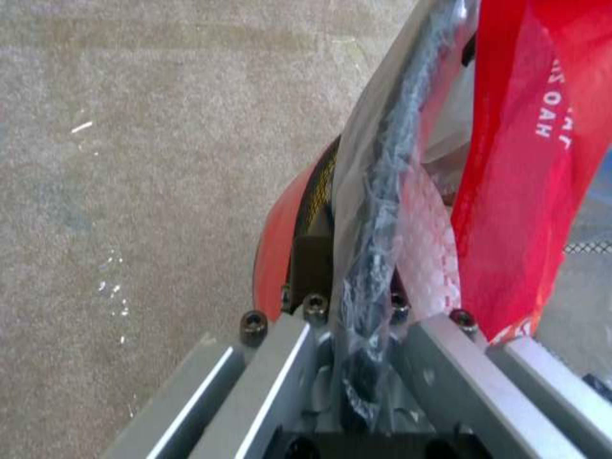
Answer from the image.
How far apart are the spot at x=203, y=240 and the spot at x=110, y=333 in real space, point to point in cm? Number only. 13.8
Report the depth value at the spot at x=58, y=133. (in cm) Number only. 39.2
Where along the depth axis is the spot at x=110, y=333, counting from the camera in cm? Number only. 35.4
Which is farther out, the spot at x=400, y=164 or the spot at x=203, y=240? spot at x=203, y=240
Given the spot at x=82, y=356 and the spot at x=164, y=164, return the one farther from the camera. spot at x=164, y=164
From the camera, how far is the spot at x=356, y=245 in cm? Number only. 8.8
